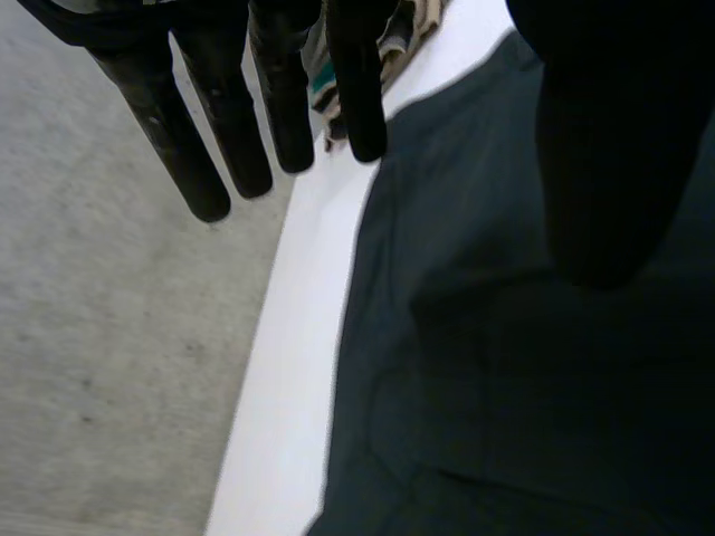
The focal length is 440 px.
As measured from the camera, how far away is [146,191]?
0.639 m

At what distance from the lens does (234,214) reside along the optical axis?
2.324ft

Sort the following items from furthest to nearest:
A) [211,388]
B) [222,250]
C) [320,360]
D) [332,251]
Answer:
1. [222,250]
2. [211,388]
3. [332,251]
4. [320,360]

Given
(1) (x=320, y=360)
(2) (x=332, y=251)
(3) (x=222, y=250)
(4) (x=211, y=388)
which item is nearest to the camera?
(1) (x=320, y=360)

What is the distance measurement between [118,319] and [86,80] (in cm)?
41.4

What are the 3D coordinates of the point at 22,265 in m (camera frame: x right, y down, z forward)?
(-0.384, -0.008, 0.496)

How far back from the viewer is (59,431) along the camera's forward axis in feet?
1.434

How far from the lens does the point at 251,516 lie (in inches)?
14.33

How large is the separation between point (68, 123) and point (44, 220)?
177mm

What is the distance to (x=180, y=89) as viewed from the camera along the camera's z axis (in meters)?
0.782

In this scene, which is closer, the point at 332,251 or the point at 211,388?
the point at 332,251

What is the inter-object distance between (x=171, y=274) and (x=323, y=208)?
0.748 ft

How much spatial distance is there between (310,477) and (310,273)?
9.54 inches

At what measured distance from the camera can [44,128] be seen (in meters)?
0.597

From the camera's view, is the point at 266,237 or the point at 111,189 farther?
the point at 266,237

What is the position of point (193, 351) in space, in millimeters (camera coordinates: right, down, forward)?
(-209, 101, 556)

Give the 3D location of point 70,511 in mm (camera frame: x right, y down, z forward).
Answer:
(-272, 227, 411)

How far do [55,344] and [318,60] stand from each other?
43.4cm

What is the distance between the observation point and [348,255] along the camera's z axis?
1.342ft

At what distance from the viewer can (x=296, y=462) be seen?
12.93 inches

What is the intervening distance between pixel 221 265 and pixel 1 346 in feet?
0.895

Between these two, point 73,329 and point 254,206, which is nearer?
point 73,329

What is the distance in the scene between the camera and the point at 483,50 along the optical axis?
1.090ft
